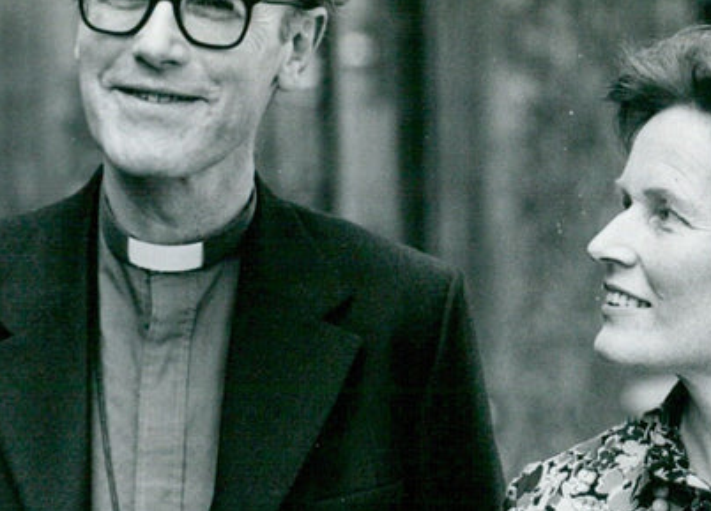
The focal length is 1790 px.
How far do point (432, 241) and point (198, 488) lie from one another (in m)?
5.27

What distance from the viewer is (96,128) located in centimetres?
277

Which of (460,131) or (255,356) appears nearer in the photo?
(255,356)

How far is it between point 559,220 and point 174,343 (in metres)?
6.15

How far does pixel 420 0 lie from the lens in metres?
7.92

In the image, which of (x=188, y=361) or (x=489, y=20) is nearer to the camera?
(x=188, y=361)

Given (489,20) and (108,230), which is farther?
(489,20)

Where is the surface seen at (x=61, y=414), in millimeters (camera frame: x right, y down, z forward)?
(-447, 242, 2745)

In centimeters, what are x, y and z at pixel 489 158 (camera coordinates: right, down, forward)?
(60, -44, 801)

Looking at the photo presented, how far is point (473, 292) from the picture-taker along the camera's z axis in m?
7.92

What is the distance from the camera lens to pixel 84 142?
593cm

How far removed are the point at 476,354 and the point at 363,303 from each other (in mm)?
217

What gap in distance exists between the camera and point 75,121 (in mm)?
5933

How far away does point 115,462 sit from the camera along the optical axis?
2730mm

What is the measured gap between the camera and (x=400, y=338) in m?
2.89

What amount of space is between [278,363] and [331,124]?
4.64 m

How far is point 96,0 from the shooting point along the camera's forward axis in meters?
2.78

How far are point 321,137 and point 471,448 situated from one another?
4512 mm

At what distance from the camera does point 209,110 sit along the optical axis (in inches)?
109

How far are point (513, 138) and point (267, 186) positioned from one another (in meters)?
5.18

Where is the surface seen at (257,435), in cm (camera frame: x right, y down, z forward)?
(-15, 27, 273)
